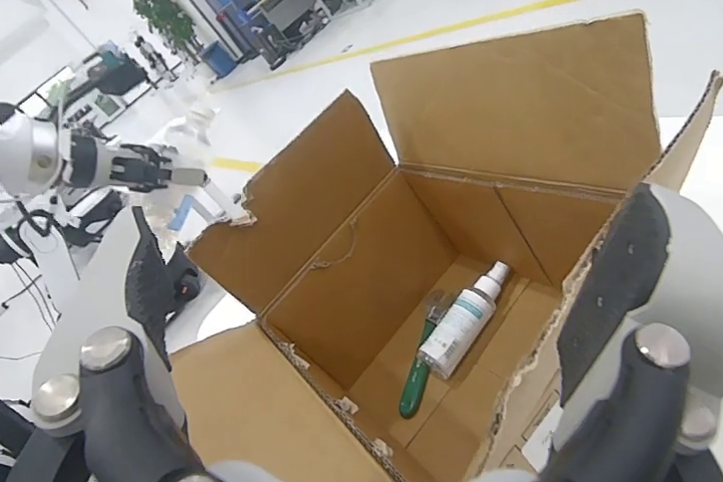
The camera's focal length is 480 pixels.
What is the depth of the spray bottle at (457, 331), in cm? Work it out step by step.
Real size ≈ 14.1 cm
Endpoints: (431, 368), (505, 263)
Size in pixels = √((505 − 431)² + (368 − 263)²) = 128 px
Distance = focal length × real size ÷ size in pixels = 480 × 14.1 ÷ 128 = 52.9 cm
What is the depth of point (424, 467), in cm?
43.9
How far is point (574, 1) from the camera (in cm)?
243.3
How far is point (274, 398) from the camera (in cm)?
36.3
